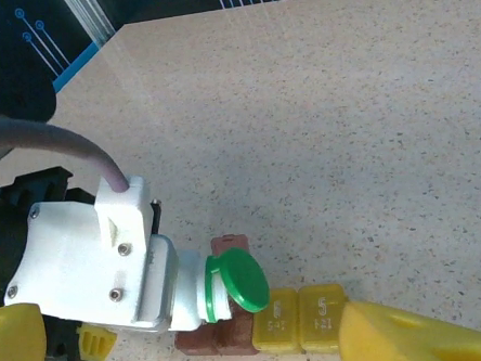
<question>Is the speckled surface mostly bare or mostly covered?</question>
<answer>mostly bare</answer>
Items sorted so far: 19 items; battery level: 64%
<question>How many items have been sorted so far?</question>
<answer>19 items</answer>
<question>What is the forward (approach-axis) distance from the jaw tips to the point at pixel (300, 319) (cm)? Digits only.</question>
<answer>12.5</answer>
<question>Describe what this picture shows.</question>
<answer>A pale speckled surface seen from above, with a white device with a cable at the left, a green lid, and yellow and reddish-brown block-like pieces near the bottom.</answer>
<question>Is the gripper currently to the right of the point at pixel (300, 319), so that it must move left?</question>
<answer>no</answer>
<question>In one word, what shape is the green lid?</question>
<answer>round</answer>
